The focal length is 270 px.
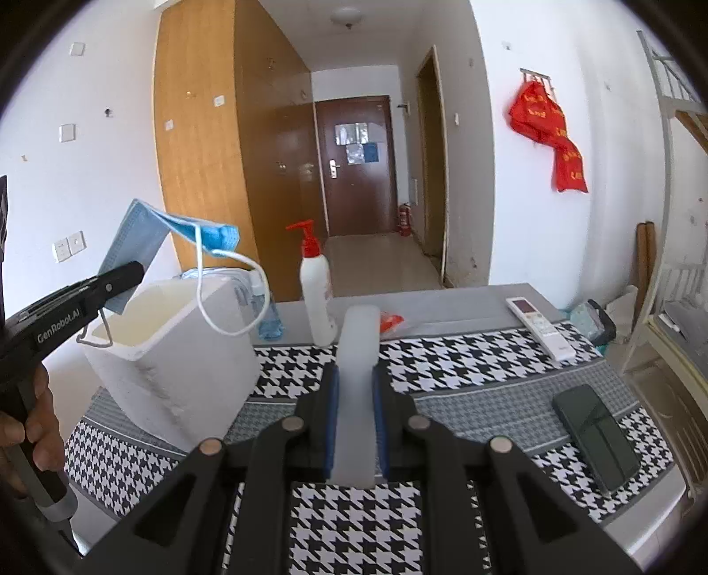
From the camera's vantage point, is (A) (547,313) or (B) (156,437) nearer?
(B) (156,437)

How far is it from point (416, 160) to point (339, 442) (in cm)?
324.1

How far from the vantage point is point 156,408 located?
0.675ft

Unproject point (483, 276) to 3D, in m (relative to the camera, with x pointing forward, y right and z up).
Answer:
(1.430, 0.740, 0.142)

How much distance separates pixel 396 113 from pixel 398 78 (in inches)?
22.87

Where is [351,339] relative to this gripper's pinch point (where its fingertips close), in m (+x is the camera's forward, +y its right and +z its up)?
(0.012, -0.003, 0.016)

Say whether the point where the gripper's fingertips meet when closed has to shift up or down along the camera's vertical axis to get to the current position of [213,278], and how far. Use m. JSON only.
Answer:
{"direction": "up", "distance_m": 0.066}

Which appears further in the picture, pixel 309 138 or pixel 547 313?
pixel 309 138

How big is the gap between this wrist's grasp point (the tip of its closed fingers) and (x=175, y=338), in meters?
0.20

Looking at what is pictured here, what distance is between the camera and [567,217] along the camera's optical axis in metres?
1.14

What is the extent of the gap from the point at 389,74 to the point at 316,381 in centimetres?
407.3

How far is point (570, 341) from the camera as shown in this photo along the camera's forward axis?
36.5 centimetres

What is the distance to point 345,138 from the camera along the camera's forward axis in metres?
3.26

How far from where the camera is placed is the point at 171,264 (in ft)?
4.64

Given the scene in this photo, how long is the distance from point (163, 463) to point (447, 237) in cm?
220.1

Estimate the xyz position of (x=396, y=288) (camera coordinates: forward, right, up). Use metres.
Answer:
(2.294, 0.356, 0.110)

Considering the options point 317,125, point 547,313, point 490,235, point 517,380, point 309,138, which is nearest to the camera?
point 517,380

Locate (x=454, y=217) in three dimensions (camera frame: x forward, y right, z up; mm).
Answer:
(1825, 733, 612)

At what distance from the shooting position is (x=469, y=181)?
1.44 metres

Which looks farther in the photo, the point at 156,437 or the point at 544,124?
the point at 544,124

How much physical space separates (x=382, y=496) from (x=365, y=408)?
172 millimetres

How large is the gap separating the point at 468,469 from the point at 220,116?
1628 mm

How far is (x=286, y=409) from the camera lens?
1.071 feet

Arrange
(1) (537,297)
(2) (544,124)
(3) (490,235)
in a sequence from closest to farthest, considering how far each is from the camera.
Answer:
(1) (537,297) < (2) (544,124) < (3) (490,235)

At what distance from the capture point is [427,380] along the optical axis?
35.1cm

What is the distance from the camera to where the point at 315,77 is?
2798mm

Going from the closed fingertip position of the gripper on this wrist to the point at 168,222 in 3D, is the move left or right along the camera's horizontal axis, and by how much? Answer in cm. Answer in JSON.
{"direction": "left", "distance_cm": 12.3}
